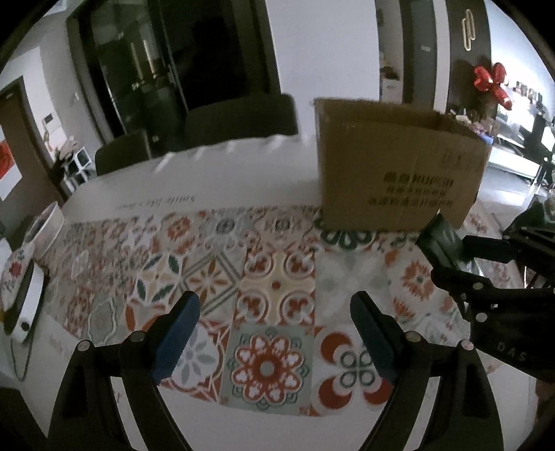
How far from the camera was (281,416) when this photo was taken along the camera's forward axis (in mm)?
149

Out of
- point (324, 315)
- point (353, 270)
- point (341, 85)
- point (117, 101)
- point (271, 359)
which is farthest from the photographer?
point (117, 101)

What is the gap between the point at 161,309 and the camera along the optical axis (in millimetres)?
243

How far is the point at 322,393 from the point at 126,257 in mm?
369

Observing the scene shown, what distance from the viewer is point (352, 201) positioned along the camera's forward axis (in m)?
0.24

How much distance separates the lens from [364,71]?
0.87 metres

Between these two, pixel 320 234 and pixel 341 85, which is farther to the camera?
pixel 341 85

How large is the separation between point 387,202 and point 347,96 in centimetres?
114.6

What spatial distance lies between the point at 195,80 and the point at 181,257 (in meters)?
1.42

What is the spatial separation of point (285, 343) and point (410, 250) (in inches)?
7.95

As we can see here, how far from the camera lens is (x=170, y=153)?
596mm

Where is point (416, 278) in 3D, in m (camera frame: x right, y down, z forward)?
(0.177, 0.053, 0.220)

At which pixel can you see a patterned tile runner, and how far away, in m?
(277, 277), 0.256 m

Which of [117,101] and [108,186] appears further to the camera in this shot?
[117,101]

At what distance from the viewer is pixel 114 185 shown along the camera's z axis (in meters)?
0.55

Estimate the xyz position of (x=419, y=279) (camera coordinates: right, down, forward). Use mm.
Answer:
(181, 54, 219)

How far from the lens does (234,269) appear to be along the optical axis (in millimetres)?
272

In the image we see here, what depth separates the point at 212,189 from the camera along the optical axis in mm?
406
